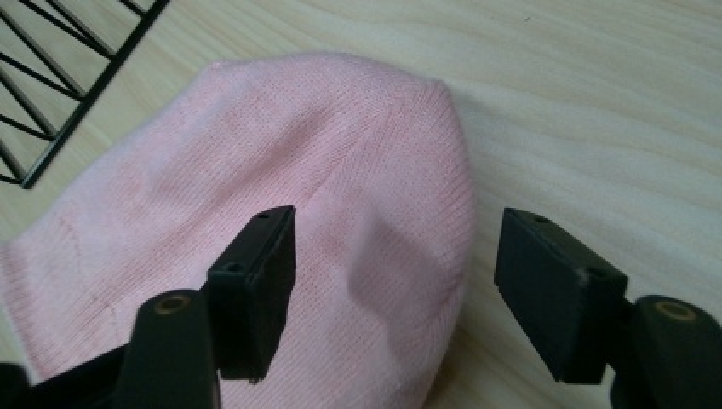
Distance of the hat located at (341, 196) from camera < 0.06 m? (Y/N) N
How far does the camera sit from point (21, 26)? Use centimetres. 26.3 cm
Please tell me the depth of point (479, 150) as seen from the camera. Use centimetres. 14.9 cm
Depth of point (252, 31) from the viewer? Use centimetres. 19.6 cm
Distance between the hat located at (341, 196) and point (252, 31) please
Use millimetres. 121 mm
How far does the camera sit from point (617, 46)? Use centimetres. 14.1 cm
